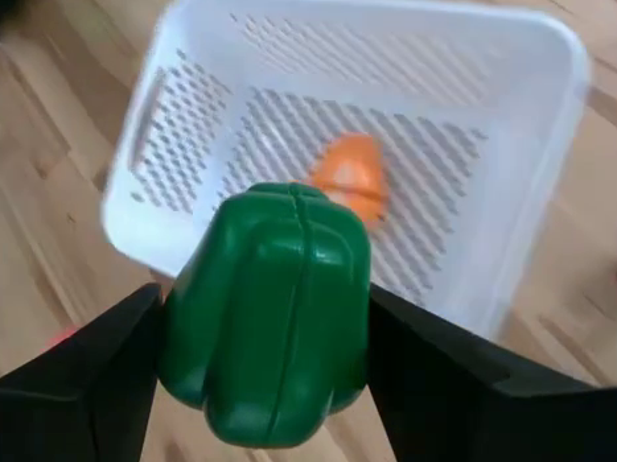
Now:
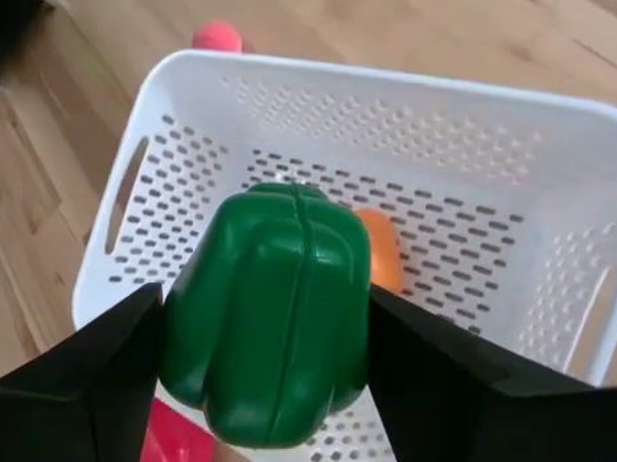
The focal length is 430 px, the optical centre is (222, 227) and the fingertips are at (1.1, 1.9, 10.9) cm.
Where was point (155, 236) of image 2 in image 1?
[169, 161]
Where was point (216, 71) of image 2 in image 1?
[225, 9]
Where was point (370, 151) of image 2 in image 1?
[355, 80]
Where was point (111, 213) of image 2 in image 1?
[133, 140]
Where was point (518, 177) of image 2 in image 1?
[480, 96]
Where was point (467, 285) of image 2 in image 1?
[440, 194]
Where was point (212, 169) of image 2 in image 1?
[217, 106]
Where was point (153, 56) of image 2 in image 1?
[154, 7]
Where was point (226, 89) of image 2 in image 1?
[234, 27]
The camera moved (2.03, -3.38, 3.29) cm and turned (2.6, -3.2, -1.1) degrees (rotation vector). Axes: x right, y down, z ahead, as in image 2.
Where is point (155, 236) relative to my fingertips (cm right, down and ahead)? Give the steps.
Same point in image 1: (169, 161)
Lens distortion: small
With the camera's turn undone = (169, 161) rotated by (-2.6, 3.2, 1.1) degrees = (195, 180)
Shift in y = 180 − 236 = -56 px
Pixels from centre = 180 − 227 = -47 px
Depth = (focal length × move down − pixels from centre × move ahead) ÷ shift = (430 × (-3.38) − (-47) × 3.29) ÷ (-56) = (-1453.4 − (-154.63)) ÷ (-56) = -1298.77 ÷ (-56) = 23.2 cm
Right of the camera = (x − centre x) × depth ÷ focal length = (155 − 222) × 23.2 ÷ 430 = -3.6 cm
Down from the camera = (y − centre y) × depth ÷ focal length = (236 − 227) × 23.2 ÷ 430 = 0.5 cm
Offset = (right, down, depth) − fingertips = (-3.6, 0.5, 23.2) − (1.1, 1.9, 10.9) = (-4.7, -1.4, 12.3) cm
Is that point where the fingertips would close? no
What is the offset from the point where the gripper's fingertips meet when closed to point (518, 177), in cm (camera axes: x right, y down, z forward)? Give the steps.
Same point in image 1: (480, 96)
Lens distortion: small
With the camera's turn undone = (480, 96) rotated by (-2.6, 3.2, 1.1) degrees = (513, 118)
Shift in y = 118 − 177 = -59 px
Pixels from centre = 118 − 227 = -109 px
Depth = (focal length × move down − pixels from centre × move ahead) ÷ shift = (430 × (-3.38) − (-109) × 3.29) ÷ (-59) = (-1453.4 − (-358.61)) ÷ (-59) = -1094.79 ÷ (-59) = 18.6 cm
Right of the camera ≈ 13.0 cm
Down from the camera ≈ -2.2 cm
Offset = (right, down, depth) − fingertips = (13.0, -2.2, 18.6) − (1.1, 1.9, 10.9) = (11.9, -4.1, 7.7) cm
Is that point where the fingertips would close? no
